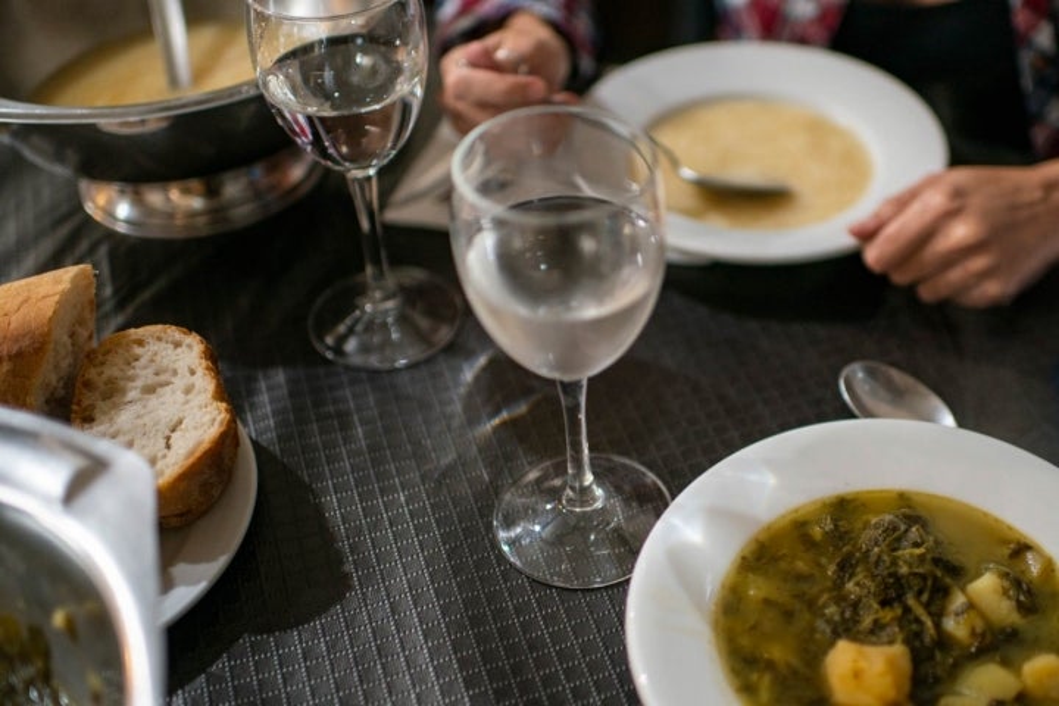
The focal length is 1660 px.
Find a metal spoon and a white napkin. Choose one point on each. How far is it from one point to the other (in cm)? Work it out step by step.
Metal spoon: pixel (721, 180), depth ≈ 89.0 cm
White napkin: pixel (425, 184), depth ≈ 93.2 cm
Difference in the image plane ≈ 16.1 cm
Depth difference = 93.2 - 89.0 = 4.2 cm
Total distance = sqrt(difference in the image plane^2 + depth difference^2) = sqrt(16.1^2 + 4.2^2) = 16.6 cm
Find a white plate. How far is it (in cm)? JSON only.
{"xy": [797, 83], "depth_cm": 96.8}
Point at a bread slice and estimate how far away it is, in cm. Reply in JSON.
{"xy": [162, 412], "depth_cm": 75.9}
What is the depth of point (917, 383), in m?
0.800
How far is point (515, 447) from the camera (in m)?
0.796
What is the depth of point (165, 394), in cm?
76.8
